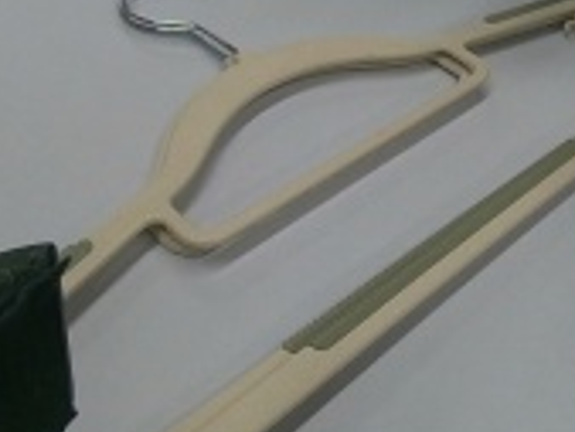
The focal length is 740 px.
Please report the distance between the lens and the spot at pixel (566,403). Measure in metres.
0.212 m
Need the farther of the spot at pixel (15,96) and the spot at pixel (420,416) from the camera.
the spot at pixel (15,96)
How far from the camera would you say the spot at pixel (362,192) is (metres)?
0.267 m
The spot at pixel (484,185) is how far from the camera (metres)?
0.272 m
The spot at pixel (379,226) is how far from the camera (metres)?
0.257 m
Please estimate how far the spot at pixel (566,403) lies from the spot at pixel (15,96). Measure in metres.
0.232 m
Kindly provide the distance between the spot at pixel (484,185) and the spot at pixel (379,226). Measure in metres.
0.046 m
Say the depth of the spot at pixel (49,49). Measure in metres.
0.320 m
